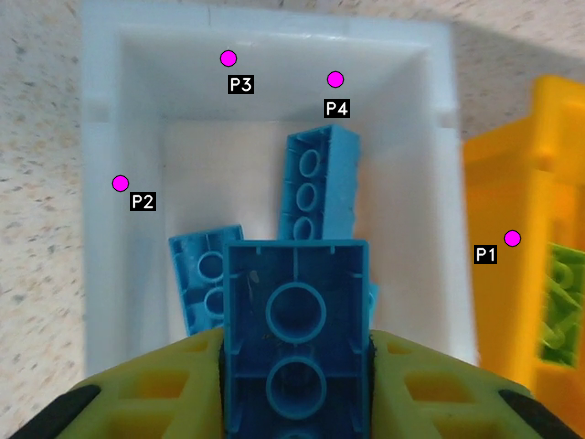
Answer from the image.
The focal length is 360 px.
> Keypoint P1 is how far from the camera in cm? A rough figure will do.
13 centimetres
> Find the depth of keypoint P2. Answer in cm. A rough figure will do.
11 centimetres
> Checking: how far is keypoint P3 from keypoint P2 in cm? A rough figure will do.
6 centimetres
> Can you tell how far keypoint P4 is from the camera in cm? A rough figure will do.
14 centimetres
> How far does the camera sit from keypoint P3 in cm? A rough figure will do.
13 centimetres
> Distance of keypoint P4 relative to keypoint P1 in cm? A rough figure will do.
9 centimetres
